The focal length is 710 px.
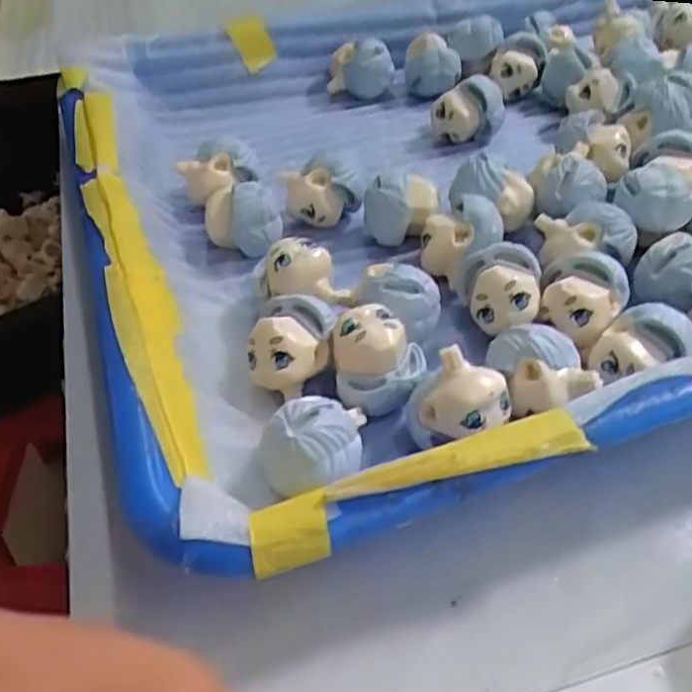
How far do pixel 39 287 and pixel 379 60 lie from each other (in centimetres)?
29.8

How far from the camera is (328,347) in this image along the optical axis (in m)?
0.190

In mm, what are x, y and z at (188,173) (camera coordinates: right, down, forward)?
(-56, -61, 250)

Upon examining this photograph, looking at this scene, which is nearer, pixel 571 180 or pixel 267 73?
pixel 571 180

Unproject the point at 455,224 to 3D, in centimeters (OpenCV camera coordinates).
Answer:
(3.4, -3.7, 21.7)

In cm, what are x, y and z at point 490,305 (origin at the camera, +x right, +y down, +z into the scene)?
(4.0, -1.1, 19.6)

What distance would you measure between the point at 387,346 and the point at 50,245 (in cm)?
39.4

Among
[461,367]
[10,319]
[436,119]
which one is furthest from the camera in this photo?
[10,319]

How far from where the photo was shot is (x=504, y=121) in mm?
280

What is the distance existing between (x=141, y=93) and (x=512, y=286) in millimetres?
204

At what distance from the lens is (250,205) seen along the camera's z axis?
22.6 cm

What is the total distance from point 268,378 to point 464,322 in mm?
64

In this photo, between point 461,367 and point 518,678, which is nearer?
point 518,678

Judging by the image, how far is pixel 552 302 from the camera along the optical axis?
0.198 m

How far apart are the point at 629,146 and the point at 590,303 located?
87mm

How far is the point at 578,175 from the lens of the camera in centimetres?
22.7

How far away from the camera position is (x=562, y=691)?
145 mm

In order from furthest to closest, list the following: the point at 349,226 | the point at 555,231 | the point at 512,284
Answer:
1. the point at 349,226
2. the point at 555,231
3. the point at 512,284

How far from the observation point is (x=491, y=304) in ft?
0.644

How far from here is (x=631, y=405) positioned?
0.518 feet

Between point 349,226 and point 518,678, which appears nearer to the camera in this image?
point 518,678

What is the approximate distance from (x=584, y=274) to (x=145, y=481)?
130 mm

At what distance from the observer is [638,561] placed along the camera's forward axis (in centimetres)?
16.3
